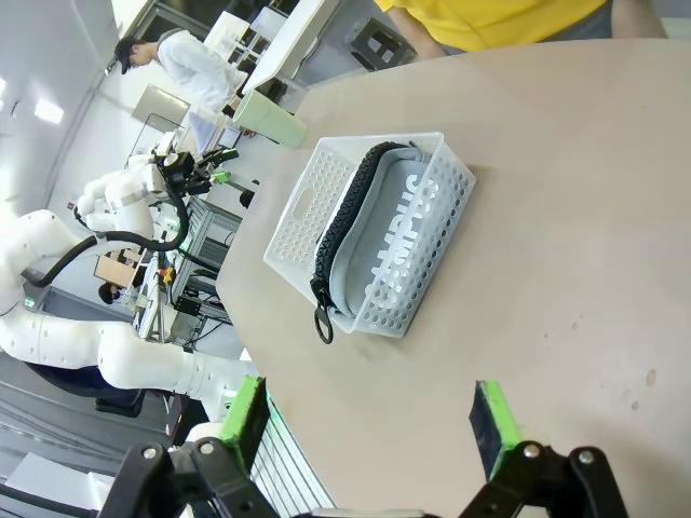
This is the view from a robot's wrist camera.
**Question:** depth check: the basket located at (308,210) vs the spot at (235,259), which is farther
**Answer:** the spot at (235,259)

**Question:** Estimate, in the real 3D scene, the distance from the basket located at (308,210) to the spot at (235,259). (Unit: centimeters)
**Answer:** 41.3 cm

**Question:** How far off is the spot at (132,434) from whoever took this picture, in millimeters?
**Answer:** 2896 mm

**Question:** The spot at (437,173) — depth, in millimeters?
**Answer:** 362 mm

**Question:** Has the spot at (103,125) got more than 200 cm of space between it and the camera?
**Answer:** yes

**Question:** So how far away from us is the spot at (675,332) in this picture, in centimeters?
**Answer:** 19.6 cm

